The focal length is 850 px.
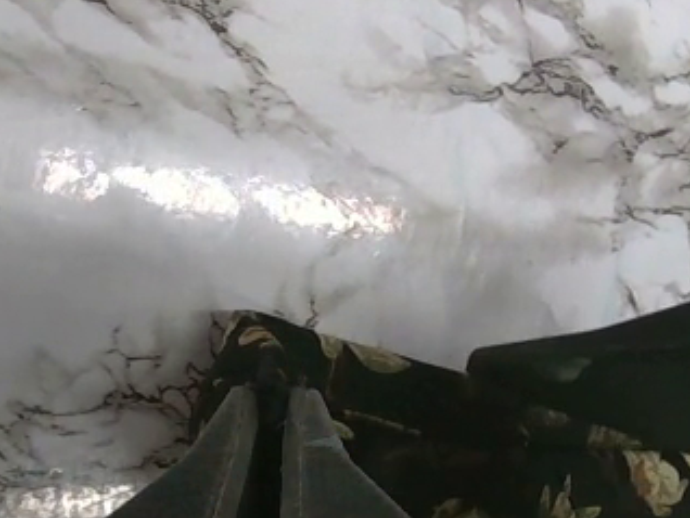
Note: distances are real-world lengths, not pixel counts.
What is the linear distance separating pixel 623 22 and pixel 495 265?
0.098 m

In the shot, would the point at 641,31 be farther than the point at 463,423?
Yes

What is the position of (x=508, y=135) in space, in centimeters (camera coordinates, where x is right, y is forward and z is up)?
(4.9, 26.1, 3.7)

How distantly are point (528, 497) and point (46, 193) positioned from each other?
0.536 ft

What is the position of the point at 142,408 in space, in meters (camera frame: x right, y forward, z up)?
(-0.047, 0.196, -0.035)

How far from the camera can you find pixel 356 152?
8.99 inches

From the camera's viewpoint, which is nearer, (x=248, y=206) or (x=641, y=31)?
(x=248, y=206)

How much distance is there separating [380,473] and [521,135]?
4.40 inches

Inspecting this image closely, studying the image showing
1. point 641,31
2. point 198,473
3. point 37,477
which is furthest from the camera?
point 641,31

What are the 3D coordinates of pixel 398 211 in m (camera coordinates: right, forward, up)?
(0.015, 0.237, 0.013)

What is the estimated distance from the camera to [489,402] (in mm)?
248

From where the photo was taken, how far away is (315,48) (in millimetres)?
220

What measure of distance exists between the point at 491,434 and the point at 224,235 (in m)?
0.101

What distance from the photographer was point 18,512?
0.180 meters

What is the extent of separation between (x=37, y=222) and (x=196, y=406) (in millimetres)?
58

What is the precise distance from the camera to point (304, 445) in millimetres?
111

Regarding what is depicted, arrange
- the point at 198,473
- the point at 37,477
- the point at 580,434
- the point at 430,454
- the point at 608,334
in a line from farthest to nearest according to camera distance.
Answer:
the point at 580,434
the point at 430,454
the point at 608,334
the point at 37,477
the point at 198,473

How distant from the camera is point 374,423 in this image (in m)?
0.224

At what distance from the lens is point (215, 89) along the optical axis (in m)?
0.204

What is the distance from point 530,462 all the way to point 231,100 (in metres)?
0.139

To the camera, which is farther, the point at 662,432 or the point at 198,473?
the point at 662,432

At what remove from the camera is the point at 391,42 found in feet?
0.766

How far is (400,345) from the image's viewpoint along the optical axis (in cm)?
23.9
